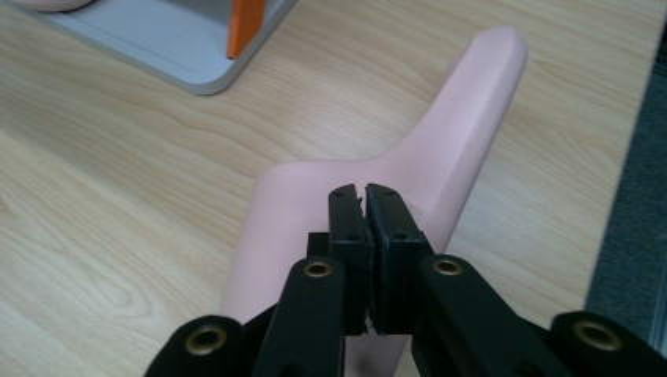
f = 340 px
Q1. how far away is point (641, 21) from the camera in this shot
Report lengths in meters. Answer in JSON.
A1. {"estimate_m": 0.280}

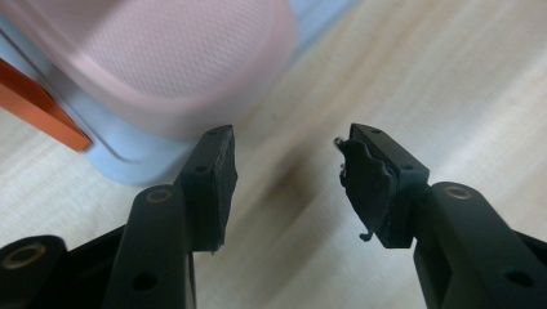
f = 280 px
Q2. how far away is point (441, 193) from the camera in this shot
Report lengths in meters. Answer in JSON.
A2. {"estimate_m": 0.072}

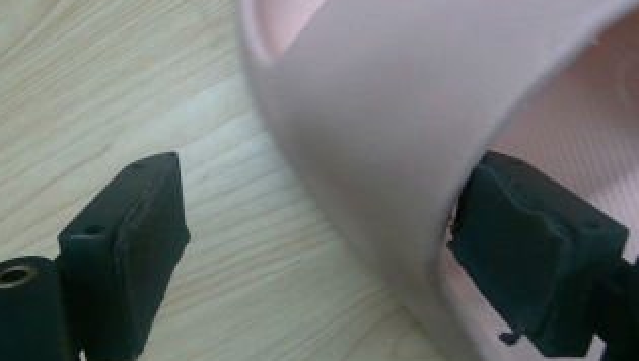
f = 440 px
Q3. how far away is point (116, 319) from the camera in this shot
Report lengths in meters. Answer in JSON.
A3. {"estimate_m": 0.073}

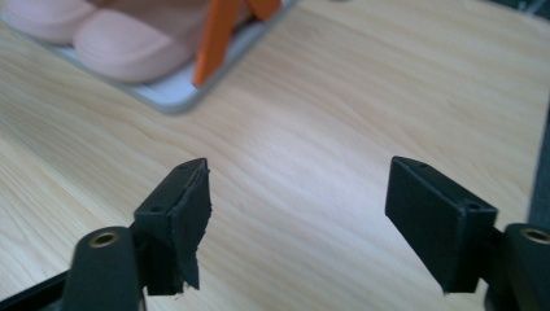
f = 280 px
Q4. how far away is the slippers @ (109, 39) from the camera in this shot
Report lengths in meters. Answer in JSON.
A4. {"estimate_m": 0.228}

